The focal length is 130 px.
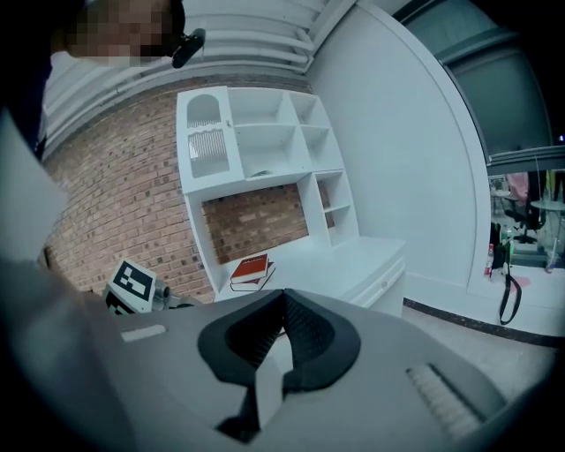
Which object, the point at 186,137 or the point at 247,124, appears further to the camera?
the point at 247,124

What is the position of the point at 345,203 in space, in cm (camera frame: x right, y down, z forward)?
(45.5, -15.2, 92.7)

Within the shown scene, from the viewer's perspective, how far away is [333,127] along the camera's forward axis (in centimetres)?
107.9

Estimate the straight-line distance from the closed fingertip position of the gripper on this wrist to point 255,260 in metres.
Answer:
0.653

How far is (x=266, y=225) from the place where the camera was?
980mm

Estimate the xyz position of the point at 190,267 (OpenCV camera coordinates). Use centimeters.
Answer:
(-64.5, 29.6, 78.3)

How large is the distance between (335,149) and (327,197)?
403 mm

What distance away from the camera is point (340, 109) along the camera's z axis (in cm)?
94.2

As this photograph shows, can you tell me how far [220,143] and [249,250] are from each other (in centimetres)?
70.0

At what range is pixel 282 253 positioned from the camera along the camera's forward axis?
0.906m

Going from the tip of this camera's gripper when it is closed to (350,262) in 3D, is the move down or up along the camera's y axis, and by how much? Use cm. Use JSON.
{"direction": "down", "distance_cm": 13.6}

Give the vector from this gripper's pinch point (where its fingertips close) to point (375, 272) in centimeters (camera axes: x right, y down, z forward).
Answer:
(38.6, 14.7, 36.5)

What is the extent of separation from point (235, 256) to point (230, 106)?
106.5cm

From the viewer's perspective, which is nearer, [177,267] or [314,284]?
[314,284]

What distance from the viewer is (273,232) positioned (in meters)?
0.999

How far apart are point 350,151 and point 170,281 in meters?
1.755

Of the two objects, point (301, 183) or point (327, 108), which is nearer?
point (301, 183)

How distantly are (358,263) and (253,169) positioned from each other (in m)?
0.854

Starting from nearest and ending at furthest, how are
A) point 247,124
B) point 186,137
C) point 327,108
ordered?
1. point 186,137
2. point 247,124
3. point 327,108

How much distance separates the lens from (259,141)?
0.819 meters

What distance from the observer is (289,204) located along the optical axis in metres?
1.045

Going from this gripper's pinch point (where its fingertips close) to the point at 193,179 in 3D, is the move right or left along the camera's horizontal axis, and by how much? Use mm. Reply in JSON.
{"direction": "left", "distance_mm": 408}

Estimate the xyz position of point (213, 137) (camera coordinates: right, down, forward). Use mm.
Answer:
(-359, -440, 559)

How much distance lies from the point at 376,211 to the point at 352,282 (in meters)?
0.801

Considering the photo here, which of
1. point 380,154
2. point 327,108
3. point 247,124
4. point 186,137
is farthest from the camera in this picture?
point 327,108

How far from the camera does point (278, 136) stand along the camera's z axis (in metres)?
0.812

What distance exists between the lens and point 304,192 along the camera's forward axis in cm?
91.4
